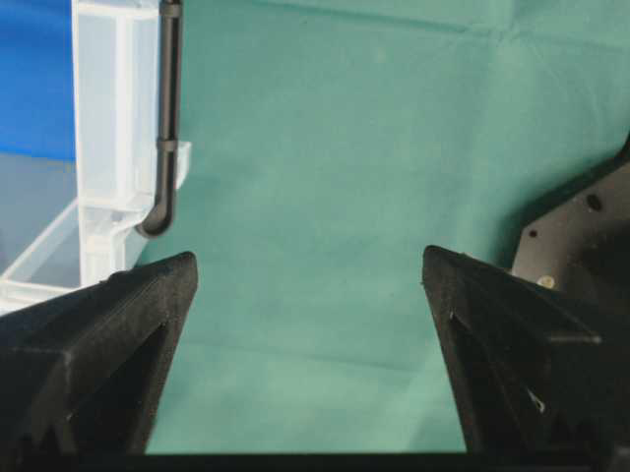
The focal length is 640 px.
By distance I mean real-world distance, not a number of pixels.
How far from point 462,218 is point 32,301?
266mm

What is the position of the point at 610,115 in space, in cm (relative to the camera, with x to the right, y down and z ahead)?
(18.0, -7.8, 38.5)

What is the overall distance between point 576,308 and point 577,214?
0.308 m

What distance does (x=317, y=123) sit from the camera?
39.4 centimetres

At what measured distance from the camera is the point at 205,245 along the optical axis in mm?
433

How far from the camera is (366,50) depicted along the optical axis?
37.5 cm

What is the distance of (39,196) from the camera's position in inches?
13.58

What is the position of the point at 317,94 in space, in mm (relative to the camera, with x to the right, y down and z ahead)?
(4, -91, 387)

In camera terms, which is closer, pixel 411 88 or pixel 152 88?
pixel 152 88

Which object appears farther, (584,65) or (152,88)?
(584,65)

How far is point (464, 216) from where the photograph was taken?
418 mm

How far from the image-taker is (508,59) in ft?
1.226

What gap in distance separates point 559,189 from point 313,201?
0.157 metres

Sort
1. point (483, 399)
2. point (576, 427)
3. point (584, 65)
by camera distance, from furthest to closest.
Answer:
point (584, 65) > point (483, 399) > point (576, 427)

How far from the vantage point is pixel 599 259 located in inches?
15.40

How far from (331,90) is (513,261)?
159 mm

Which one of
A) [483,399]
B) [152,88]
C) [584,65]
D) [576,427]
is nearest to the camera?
[576,427]

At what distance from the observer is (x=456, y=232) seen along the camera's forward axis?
1.387ft

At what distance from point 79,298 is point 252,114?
0.962ft

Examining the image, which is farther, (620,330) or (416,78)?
(416,78)

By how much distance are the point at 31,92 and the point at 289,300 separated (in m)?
0.210

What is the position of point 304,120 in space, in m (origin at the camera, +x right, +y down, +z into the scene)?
(-0.004, -0.076, 0.394)

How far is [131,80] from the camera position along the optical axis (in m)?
0.224
